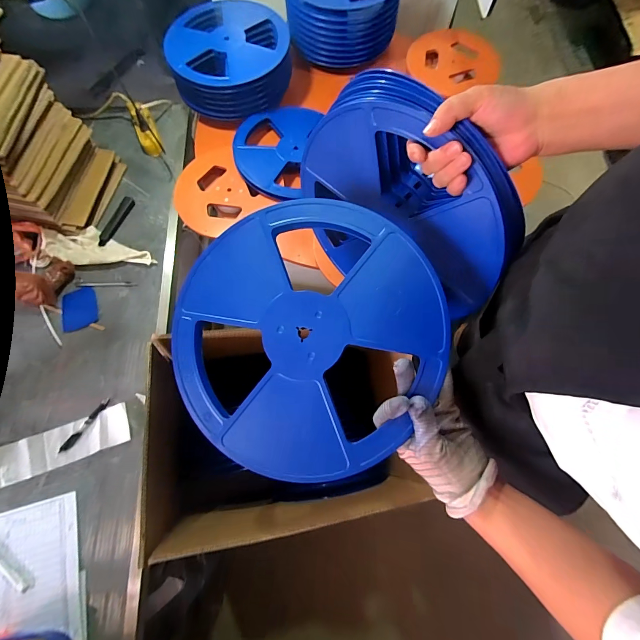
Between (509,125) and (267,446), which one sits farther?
(267,446)

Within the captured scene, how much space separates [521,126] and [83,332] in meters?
0.94

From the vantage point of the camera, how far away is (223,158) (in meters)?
0.85

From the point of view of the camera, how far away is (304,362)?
1.221 ft

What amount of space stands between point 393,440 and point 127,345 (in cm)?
70.1

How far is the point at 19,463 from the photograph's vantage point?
27.96 inches

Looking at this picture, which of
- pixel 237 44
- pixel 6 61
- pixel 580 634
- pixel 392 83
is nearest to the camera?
pixel 580 634

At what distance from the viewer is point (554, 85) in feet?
0.97

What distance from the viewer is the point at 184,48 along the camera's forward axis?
2.690 feet

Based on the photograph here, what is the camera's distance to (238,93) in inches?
33.03

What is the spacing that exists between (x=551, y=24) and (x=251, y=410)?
8.887 feet

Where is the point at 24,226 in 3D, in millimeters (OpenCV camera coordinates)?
(-710, -224, 791)

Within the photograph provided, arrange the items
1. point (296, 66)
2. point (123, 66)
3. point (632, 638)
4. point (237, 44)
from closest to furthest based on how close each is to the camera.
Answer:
1. point (632, 638)
2. point (237, 44)
3. point (296, 66)
4. point (123, 66)

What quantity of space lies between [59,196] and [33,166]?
0.10 m

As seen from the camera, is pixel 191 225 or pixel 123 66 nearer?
pixel 191 225

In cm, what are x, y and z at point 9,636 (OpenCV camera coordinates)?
(-57.9, 59.1, 61.5)

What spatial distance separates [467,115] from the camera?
0.31 m

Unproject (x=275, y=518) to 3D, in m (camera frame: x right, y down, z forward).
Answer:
(-0.084, 0.369, 0.613)

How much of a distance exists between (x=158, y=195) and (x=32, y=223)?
0.30m

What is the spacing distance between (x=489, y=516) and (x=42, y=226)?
1081 millimetres

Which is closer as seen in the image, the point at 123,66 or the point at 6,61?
the point at 6,61

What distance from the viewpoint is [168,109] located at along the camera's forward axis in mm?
996

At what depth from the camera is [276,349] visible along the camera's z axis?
0.38 meters
